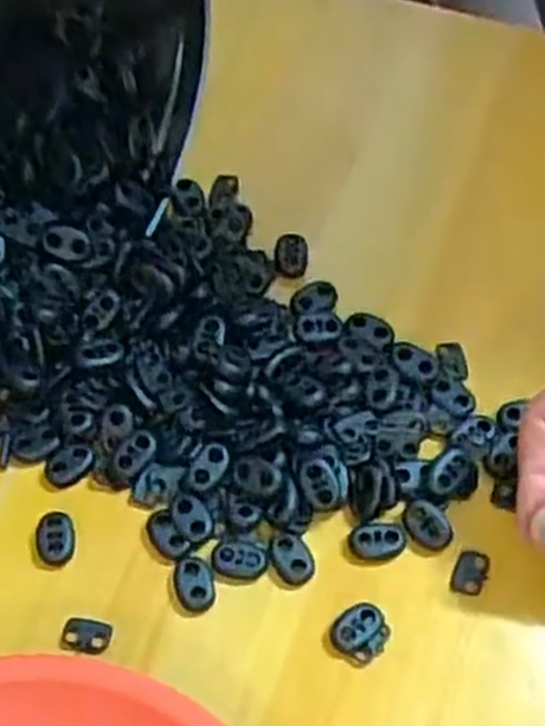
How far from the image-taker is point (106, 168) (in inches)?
16.42

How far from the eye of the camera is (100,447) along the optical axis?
380 mm

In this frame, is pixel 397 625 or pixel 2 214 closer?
pixel 397 625

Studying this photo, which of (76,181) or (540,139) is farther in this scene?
(540,139)

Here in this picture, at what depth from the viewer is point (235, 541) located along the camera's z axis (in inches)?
14.34

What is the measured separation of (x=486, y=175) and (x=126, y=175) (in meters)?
0.232

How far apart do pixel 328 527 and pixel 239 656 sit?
0.063m

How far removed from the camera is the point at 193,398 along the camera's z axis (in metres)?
0.387

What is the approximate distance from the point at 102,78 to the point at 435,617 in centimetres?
26.2

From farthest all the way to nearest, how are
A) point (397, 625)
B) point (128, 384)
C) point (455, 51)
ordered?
point (455, 51) → point (128, 384) → point (397, 625)

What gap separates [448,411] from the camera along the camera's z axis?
1.293ft

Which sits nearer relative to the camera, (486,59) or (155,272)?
(155,272)

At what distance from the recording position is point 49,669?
313mm

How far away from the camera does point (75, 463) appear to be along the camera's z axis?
1.247 feet

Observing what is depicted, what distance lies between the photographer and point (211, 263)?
420 mm

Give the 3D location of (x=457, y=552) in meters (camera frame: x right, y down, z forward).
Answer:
(0.072, 0.074, 0.363)

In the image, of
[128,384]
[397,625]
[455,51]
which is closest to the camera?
[397,625]

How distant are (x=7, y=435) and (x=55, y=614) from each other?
79 mm

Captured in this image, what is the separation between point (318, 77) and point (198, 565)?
0.285 m

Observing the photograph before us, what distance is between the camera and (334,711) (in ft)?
1.089

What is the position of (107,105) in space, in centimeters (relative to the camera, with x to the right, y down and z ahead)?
(-7.1, -10.6, 42.4)

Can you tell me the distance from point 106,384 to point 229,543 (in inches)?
3.27

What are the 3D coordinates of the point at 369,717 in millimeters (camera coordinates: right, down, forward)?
(36, 129, 331)
